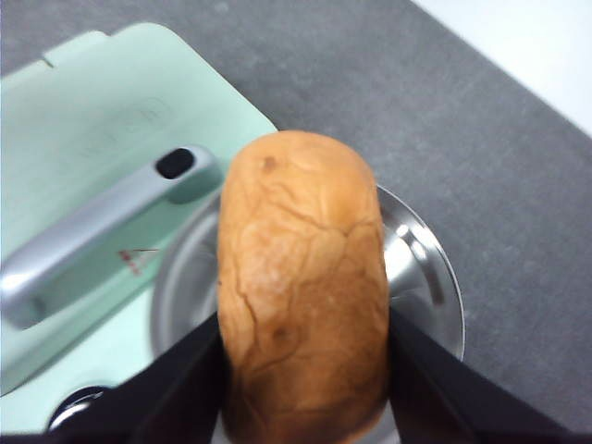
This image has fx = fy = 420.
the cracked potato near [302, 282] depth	4.0 in
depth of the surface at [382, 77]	18.0 in
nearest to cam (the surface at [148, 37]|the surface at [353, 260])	the surface at [353, 260]
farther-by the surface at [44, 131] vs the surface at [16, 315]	2.2 in
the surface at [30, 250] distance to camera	8.1 in
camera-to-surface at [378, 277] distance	4.4 in
